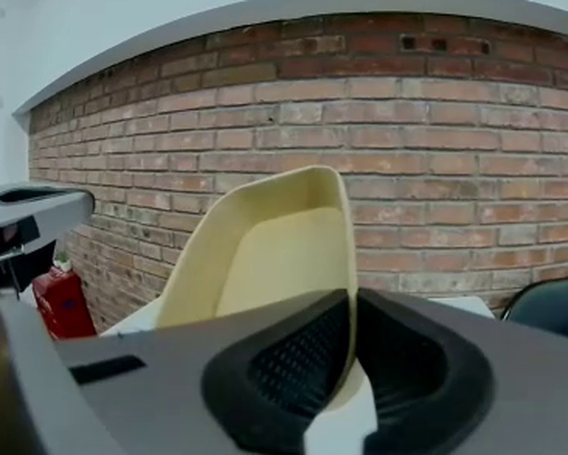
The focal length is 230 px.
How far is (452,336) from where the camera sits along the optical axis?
6.0 centimetres

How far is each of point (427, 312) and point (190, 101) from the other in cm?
74.5

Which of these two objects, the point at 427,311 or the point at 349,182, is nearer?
the point at 427,311

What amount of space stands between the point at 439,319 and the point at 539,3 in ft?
1.995

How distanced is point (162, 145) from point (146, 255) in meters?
0.385

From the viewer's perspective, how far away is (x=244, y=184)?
61.2 cm

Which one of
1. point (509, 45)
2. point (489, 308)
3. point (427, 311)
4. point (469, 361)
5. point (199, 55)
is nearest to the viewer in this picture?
point (469, 361)

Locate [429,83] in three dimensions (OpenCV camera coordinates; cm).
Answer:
(30.8, -31.4, 38.0)

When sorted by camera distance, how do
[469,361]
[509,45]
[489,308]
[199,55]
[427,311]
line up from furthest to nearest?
[199,55]
[489,308]
[509,45]
[427,311]
[469,361]

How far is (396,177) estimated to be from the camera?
18.35 inches

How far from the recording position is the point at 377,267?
0.536 m

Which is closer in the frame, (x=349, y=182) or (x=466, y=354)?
(x=466, y=354)

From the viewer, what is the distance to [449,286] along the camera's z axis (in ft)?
1.581

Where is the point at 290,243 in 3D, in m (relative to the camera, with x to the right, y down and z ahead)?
(0.005, 0.012, 0.184)

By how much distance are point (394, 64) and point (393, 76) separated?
3.1cm

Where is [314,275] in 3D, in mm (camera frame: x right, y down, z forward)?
(20, 33, 161)

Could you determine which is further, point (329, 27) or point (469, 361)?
point (329, 27)

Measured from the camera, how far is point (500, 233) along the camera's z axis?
40.3 centimetres

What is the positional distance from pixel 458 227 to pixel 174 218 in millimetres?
786

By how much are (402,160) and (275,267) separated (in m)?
0.416

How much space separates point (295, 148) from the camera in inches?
21.18

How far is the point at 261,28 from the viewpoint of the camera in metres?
0.489

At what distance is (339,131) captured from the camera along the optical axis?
0.488m
